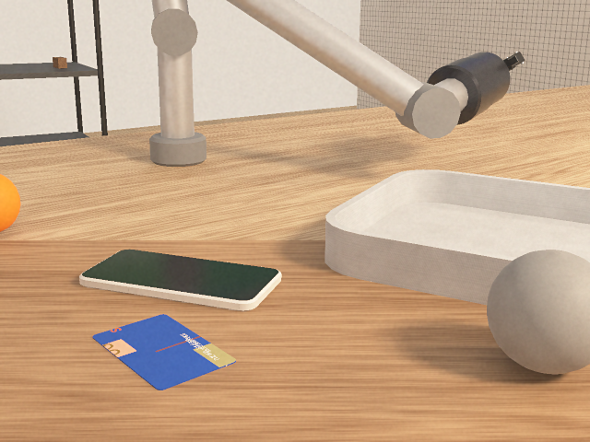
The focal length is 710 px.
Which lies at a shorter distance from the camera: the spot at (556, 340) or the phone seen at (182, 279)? The spot at (556, 340)
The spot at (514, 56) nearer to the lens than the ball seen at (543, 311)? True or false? False
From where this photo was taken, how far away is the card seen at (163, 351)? 0.436 m
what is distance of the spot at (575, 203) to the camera 0.690 m
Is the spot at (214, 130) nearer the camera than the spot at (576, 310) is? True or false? False
